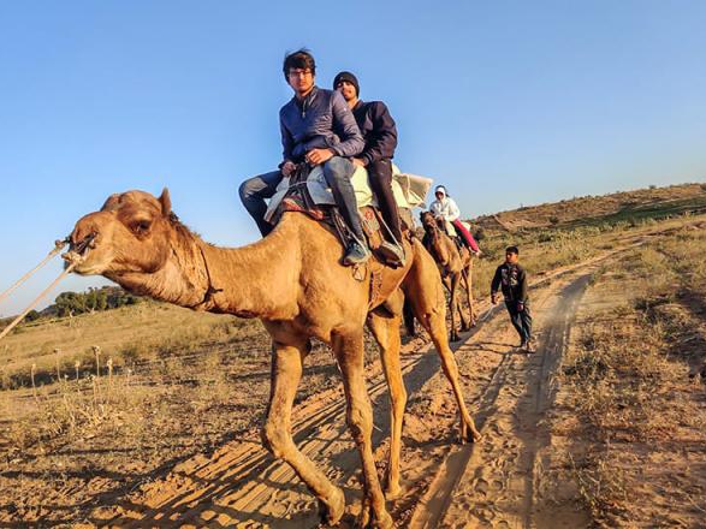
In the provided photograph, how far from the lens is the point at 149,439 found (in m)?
7.50

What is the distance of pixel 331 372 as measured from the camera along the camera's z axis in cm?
1044

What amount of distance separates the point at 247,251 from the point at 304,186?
990 millimetres

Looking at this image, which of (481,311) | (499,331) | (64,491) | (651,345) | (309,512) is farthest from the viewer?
(481,311)

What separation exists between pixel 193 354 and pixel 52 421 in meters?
7.22

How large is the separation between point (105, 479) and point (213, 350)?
387 inches

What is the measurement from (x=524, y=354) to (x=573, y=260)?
2096 centimetres

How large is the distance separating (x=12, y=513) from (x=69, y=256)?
15.2ft

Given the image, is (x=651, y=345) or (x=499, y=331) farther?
(x=499, y=331)

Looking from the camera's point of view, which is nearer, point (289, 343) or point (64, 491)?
point (289, 343)

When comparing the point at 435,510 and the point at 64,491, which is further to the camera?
the point at 64,491

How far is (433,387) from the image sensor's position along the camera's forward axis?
772 cm

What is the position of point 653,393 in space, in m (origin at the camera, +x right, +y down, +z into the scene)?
(3.65, 1.57, 6.14)

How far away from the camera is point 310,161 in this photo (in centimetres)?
408

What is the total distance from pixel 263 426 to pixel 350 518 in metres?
1.26

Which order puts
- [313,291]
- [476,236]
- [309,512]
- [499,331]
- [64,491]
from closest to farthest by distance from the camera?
[313,291] → [309,512] → [64,491] → [499,331] → [476,236]

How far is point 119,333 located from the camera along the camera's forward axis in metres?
24.5

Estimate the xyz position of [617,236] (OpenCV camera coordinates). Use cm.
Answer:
(2228, -239, 4260)

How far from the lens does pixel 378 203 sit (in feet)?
16.1

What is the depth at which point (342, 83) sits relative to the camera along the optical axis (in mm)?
5401

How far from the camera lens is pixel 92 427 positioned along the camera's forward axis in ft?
26.8

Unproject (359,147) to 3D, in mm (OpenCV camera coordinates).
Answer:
(51, -1034, 4434)

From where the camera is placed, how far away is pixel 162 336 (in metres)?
20.1
